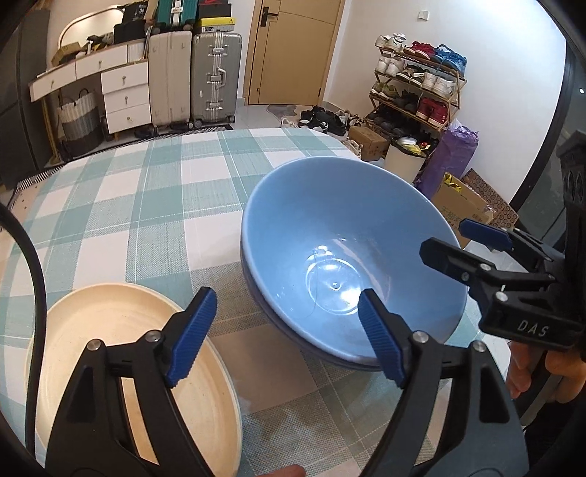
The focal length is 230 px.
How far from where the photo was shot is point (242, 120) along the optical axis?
2230mm

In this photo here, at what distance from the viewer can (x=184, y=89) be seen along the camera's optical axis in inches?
61.58

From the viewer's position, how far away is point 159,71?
1306mm

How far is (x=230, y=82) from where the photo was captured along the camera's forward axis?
1725mm

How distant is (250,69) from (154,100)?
140.2 cm

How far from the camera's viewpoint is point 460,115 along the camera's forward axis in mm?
1618

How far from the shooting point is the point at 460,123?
151.9 centimetres

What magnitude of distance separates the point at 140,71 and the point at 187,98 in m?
0.56

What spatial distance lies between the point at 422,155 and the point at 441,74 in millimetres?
983

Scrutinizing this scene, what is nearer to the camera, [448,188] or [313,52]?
[448,188]

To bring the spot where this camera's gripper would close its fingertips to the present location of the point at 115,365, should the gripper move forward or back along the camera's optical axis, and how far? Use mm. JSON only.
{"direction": "back", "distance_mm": 81}

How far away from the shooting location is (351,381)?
15.9 centimetres

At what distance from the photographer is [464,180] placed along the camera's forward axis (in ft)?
6.02

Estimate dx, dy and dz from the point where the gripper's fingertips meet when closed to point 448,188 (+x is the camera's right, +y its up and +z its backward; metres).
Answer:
(1.288, 0.392, -1.288)

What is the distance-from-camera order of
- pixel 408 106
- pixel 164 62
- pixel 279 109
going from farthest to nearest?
pixel 279 109
pixel 408 106
pixel 164 62

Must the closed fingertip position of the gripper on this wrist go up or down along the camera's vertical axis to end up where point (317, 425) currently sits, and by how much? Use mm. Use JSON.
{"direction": "down", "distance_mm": 121}

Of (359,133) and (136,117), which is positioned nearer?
(136,117)

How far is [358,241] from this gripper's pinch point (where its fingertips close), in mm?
142

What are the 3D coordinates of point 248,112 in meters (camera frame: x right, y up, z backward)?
(-0.471, 1.507, -2.482)

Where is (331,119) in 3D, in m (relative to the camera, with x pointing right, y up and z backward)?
(0.532, 1.349, -2.388)

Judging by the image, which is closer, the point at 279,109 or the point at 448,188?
the point at 448,188

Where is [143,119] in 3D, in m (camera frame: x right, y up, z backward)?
(-1.320, 1.055, -1.560)

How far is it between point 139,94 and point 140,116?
0.22m

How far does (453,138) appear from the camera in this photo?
149.7 cm

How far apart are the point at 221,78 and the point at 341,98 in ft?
6.16

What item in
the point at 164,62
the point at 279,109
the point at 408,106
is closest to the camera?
the point at 164,62

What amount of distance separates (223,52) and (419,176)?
2260 millimetres
